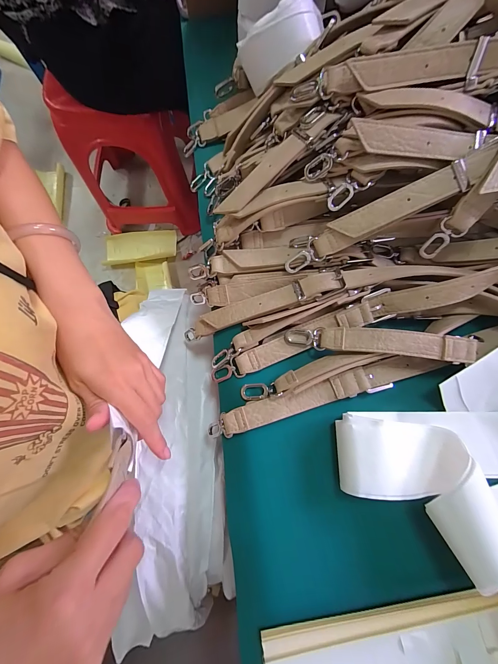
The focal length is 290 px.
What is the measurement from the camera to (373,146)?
256 millimetres

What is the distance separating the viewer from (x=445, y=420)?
0.940 feet

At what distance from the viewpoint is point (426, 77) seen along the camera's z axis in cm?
26.2

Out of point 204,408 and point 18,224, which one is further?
point 204,408

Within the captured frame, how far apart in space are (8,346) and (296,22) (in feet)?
1.314

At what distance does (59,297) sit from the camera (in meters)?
0.248

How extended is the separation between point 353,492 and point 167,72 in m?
0.906

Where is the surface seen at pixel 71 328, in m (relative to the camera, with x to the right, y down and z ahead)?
(-0.150, -0.003, 0.241)

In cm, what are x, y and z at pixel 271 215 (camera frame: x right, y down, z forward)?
(2.3, -12.2, 30.0)

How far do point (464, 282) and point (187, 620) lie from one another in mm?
463

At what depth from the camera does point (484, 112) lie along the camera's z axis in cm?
26.4

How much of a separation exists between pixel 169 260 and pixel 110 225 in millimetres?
306

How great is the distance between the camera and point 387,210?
0.269 m

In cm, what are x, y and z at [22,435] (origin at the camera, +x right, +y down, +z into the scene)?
(-14.5, 6.6, 18.2)

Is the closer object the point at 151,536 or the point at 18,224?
the point at 18,224

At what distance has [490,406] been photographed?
285mm

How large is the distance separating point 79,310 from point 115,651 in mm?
421

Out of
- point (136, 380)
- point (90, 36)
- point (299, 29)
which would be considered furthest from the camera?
point (90, 36)

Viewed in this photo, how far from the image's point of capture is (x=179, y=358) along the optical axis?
0.382 metres

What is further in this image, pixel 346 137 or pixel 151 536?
pixel 151 536

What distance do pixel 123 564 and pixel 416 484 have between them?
0.247 metres

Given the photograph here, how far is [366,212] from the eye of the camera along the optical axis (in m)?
0.274

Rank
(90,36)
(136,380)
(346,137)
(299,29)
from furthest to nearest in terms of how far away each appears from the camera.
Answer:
(90,36)
(299,29)
(346,137)
(136,380)
